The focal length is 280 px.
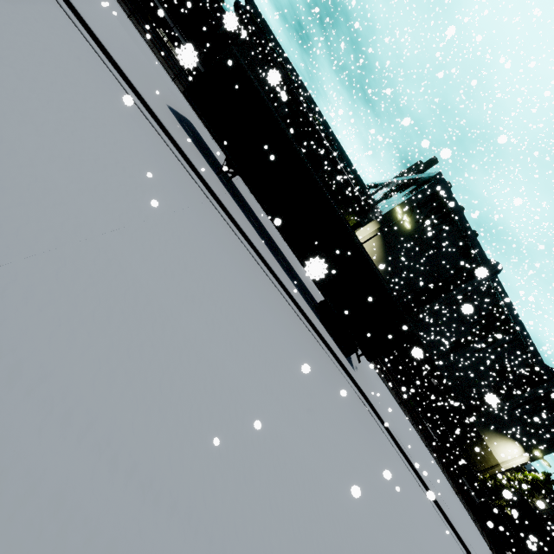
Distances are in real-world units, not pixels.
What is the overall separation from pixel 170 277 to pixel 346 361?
11.1 m

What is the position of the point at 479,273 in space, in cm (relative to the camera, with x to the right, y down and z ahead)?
(303, -6, 413)

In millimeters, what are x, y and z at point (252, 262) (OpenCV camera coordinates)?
(-950, -550, 10664)

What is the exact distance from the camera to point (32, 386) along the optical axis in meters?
2.54

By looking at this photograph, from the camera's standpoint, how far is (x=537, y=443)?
38281 mm

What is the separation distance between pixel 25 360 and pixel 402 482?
13.7 metres

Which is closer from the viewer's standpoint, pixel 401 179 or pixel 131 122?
pixel 131 122

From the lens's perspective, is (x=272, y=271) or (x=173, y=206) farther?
(x=272, y=271)

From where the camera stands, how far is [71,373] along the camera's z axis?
2885mm

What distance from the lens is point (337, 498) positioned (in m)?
6.10

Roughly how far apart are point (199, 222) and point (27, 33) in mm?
5322

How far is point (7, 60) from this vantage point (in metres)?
4.93

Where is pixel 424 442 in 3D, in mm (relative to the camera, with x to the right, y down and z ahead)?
(12155, 13652, 22812)

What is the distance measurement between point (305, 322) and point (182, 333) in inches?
313

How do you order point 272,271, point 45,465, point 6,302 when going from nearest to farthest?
point 45,465, point 6,302, point 272,271

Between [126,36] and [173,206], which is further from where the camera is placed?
[126,36]

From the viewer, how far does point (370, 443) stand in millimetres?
10570

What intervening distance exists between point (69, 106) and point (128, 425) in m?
6.46

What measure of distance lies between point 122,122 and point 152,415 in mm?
7821

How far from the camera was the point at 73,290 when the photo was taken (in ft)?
11.3

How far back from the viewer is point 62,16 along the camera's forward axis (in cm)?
831

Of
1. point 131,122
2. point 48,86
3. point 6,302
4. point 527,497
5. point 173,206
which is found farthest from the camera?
point 527,497

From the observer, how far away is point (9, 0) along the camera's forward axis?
6164mm
